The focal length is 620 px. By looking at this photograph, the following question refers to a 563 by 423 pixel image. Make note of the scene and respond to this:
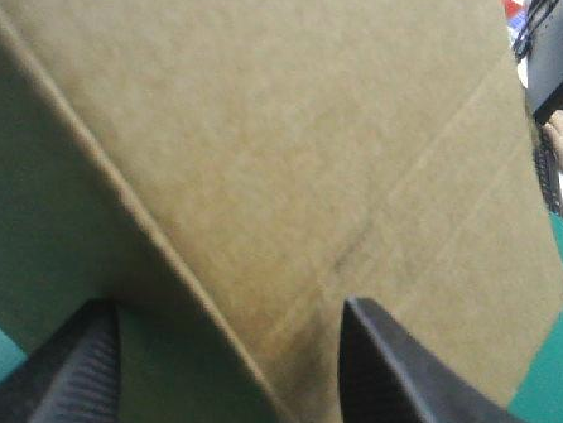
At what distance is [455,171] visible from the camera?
17.5cm

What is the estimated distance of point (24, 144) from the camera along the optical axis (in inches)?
3.72

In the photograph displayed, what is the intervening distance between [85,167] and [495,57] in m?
0.143

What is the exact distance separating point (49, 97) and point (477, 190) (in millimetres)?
136

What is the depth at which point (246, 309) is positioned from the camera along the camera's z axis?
11.4cm

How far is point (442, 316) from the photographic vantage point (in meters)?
0.173

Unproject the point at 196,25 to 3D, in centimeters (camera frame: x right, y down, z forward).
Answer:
(-1.4, -3.1, 10.3)

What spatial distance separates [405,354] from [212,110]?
0.050 metres

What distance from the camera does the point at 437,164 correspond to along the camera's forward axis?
6.59 inches

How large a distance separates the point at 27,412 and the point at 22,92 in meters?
0.042

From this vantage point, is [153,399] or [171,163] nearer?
[171,163]

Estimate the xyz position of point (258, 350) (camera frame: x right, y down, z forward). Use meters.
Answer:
(-0.004, 0.026, 0.117)

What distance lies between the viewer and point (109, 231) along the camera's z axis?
0.102 m

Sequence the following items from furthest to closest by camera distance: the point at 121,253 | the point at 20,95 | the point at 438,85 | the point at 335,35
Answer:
the point at 438,85, the point at 335,35, the point at 121,253, the point at 20,95

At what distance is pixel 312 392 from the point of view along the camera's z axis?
13.0 cm

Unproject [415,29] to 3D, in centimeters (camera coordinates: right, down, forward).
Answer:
(3.3, -4.5, 15.7)

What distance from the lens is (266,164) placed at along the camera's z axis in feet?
0.383

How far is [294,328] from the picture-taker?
0.125 meters

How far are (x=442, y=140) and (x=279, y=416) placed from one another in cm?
8.5

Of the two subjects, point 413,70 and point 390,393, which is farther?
point 413,70

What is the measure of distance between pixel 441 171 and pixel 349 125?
0.043 m

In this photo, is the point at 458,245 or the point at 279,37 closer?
the point at 279,37

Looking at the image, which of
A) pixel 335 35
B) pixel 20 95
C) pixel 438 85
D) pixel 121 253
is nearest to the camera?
pixel 20 95
